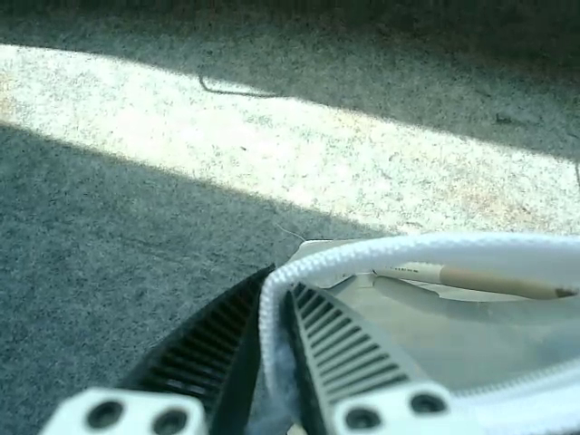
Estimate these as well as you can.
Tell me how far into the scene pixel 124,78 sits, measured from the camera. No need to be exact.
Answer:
33 centimetres
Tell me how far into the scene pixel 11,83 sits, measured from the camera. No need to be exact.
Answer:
33 centimetres
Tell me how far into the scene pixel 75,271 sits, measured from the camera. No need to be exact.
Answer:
30 centimetres
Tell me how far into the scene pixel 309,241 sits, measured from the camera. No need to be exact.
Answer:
30 centimetres
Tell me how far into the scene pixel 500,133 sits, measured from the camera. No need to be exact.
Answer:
32 centimetres
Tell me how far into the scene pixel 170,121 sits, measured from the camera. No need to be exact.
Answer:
32 centimetres
